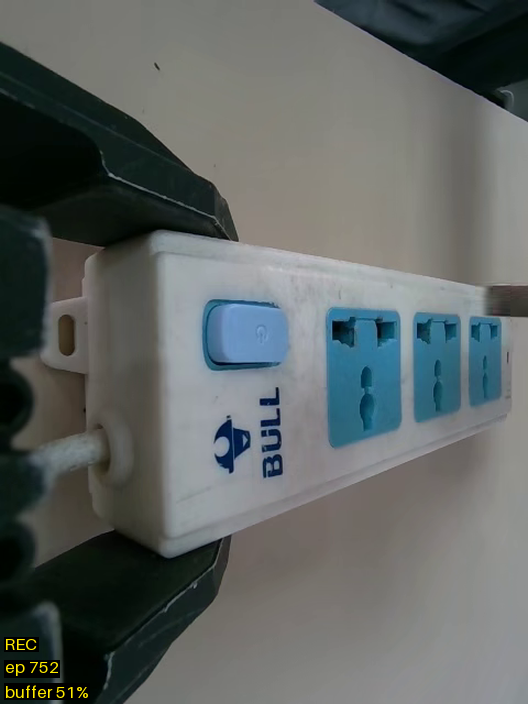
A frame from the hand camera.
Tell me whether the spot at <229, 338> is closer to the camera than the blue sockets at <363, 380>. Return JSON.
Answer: {"value": true}
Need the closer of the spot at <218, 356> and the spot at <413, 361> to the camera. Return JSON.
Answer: {"value": "spot at <218, 356>"}
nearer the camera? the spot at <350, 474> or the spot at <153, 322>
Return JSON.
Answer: {"value": "spot at <153, 322>"}
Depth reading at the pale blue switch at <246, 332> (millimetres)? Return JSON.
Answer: {"value_mm": 75}
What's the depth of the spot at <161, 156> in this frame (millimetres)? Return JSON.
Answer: {"value_mm": 64}
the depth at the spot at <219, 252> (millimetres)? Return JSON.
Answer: {"value_mm": 75}
